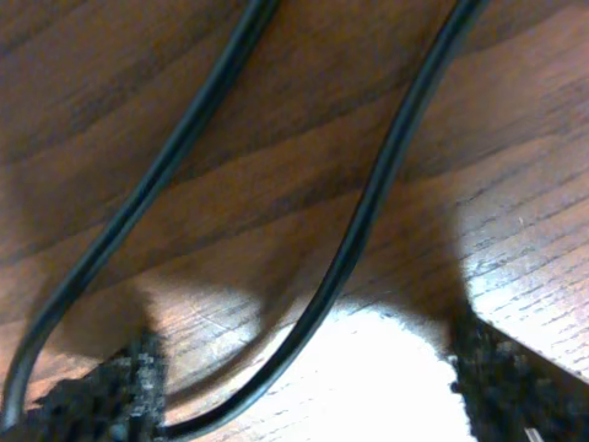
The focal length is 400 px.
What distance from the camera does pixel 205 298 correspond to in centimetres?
9.2

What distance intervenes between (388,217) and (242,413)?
63 millimetres

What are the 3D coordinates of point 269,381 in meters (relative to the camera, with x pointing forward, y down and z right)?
(0.098, 0.039, -0.006)

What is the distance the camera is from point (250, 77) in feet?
0.244

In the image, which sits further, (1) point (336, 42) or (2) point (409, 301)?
(2) point (409, 301)

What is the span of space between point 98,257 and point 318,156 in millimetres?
52

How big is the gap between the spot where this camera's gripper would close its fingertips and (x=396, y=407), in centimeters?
3.2

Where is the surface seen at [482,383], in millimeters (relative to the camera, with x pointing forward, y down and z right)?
(91, 37, 43)

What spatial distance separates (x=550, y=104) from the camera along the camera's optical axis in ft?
0.254

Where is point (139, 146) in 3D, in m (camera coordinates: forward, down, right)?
(0.079, -0.015, -0.031)

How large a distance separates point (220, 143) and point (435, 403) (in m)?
0.086

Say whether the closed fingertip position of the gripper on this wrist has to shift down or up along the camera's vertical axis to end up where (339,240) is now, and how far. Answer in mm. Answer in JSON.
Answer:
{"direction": "up", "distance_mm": 30}

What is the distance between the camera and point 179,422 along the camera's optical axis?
0.345ft

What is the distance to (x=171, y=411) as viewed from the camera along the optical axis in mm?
104

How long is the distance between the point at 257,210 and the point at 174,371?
0.048 meters

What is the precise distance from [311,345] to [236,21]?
0.238 ft

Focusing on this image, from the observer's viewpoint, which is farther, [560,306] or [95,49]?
[560,306]

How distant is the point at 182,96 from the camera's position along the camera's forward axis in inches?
2.99

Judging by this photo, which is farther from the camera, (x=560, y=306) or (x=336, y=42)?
(x=560, y=306)

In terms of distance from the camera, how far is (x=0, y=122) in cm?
7.7

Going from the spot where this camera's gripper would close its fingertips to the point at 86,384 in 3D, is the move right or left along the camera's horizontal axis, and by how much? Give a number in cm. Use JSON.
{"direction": "left", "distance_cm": 4.7}

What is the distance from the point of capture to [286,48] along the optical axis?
2.87 inches

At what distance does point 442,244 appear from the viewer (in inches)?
3.45

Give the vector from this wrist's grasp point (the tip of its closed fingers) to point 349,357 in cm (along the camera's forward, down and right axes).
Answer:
(0.4, -0.1, 1.3)
